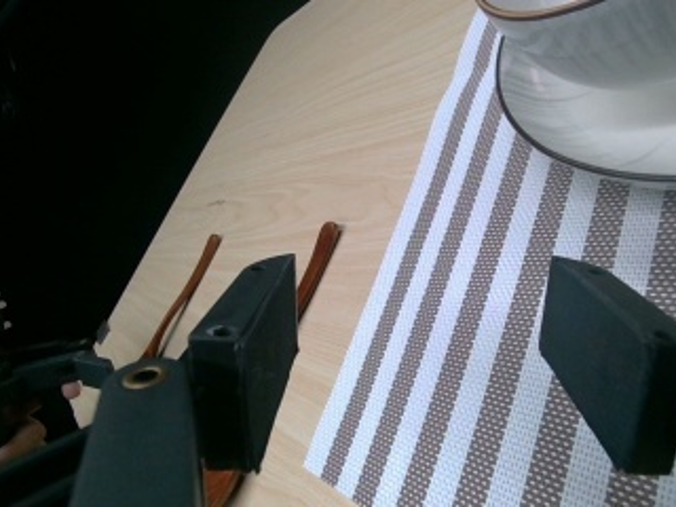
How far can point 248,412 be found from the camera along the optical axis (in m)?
0.073

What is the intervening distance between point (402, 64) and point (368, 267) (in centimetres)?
17.1

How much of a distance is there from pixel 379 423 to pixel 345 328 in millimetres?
58

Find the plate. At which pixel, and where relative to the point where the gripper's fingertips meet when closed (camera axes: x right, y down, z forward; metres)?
(666, 127), offset (0.089, -0.047, 0.029)

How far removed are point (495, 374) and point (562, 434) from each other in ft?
0.102

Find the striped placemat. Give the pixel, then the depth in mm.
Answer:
(476,349), 168 mm

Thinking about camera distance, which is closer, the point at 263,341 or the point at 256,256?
the point at 263,341

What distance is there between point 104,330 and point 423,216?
51.7cm

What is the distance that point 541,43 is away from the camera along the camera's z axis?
0.121 m

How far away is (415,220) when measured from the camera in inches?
9.19

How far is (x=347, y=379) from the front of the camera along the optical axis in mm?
216

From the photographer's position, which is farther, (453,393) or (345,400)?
(345,400)

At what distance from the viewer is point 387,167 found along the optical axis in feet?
0.911

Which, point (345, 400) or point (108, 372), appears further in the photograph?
point (108, 372)

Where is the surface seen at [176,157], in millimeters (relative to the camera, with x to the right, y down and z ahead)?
(-421, -253, 1243)

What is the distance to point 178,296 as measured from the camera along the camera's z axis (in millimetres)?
424

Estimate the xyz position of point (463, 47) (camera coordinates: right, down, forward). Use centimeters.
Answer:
(7.7, -12.6, 27.5)

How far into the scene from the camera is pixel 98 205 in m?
1.149

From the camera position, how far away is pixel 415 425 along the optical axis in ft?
0.571
